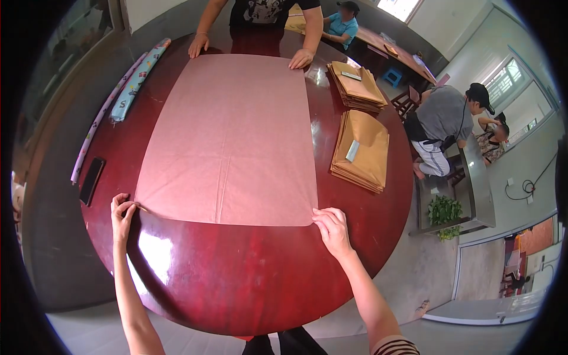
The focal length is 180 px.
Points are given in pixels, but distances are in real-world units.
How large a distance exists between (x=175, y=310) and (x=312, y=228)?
0.410 m

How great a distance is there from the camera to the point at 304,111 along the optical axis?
57.6 cm

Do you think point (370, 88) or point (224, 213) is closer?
point (224, 213)

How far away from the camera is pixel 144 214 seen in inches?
13.80

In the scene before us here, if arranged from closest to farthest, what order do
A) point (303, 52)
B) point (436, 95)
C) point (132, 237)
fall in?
point (132, 237), point (303, 52), point (436, 95)

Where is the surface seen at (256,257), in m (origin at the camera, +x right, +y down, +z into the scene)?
(-0.082, 0.179, 0.389)

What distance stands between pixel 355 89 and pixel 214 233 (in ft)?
2.286

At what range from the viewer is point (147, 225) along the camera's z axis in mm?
343

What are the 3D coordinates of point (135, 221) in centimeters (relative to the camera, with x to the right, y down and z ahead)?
(-40.4, 10.8, 33.3)

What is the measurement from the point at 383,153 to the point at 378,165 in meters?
0.062

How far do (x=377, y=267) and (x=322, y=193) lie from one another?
276 mm

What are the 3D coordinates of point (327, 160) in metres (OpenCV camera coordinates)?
(0.104, -0.058, 0.524)

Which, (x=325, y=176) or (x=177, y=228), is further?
(x=325, y=176)

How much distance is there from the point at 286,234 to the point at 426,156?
1.281m

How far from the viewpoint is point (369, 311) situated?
0.294 m

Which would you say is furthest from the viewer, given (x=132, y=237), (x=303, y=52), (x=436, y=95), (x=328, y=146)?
(x=436, y=95)

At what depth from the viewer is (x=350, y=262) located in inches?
15.08

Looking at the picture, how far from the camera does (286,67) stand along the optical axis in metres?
0.670

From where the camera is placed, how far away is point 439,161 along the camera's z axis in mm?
1081

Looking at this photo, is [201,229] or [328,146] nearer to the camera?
[201,229]

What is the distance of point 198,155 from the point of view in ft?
1.440

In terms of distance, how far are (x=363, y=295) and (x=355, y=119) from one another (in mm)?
544

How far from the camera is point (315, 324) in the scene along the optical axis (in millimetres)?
1076
